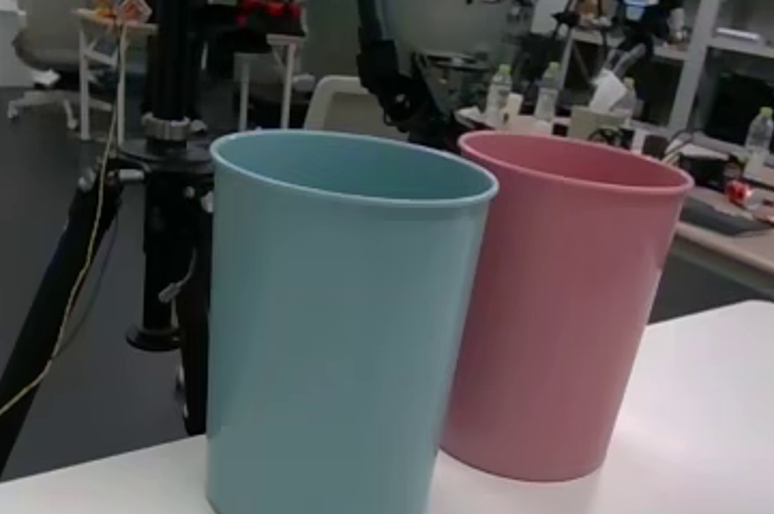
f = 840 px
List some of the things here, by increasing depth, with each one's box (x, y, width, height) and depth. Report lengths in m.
pink trash bin: [442, 131, 251, 351]; 0.532 m
gray office chair: [304, 75, 101, 64]; 1.940 m
clear plastic bottle: [746, 107, 28, 64]; 2.449 m
clear plastic bottle: [482, 64, 30, 64]; 2.606 m
clear plastic bottle: [534, 62, 28, 64]; 2.976 m

